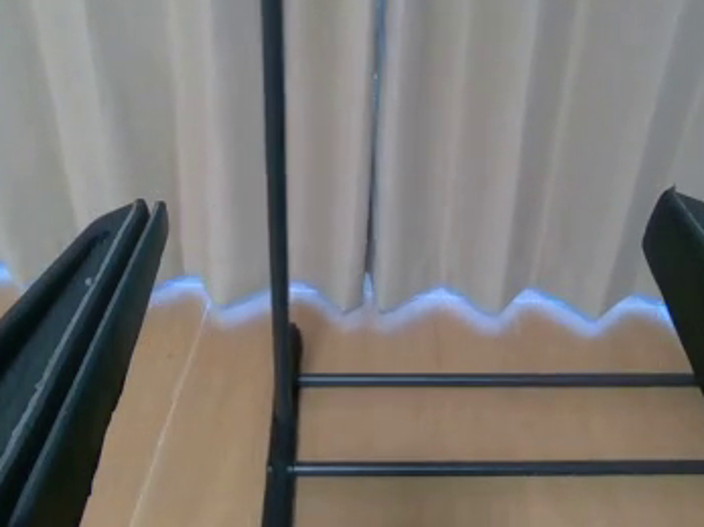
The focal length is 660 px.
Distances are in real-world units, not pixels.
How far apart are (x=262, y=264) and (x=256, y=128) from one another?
0.257 m

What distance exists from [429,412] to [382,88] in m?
0.477

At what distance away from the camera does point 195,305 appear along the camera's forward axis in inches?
45.89

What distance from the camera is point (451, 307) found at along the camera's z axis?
116.8cm

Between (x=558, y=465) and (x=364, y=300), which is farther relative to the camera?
(x=364, y=300)

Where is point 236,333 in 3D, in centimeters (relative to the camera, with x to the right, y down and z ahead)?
(-19.4, 11.5, 111.8)

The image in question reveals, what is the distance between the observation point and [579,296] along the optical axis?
1.123m

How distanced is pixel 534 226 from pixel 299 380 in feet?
1.465

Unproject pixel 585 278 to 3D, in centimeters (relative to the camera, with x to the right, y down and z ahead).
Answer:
(38.5, 2.3, 109.6)

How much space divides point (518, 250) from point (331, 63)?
1.388 feet

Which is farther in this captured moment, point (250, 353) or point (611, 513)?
point (250, 353)

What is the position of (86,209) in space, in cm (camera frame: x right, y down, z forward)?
(-44.7, -9.3, 111.5)

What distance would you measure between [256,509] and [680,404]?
2.131 ft

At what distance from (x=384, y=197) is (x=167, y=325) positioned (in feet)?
1.421

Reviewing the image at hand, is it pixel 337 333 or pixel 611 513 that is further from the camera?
pixel 337 333

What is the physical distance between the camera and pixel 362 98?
0.913 m

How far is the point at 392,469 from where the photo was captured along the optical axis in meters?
0.906

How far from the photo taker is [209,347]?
3.575 ft

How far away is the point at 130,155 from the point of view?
3.322ft

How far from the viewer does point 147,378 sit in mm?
1039

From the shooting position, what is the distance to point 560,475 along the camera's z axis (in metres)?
0.911
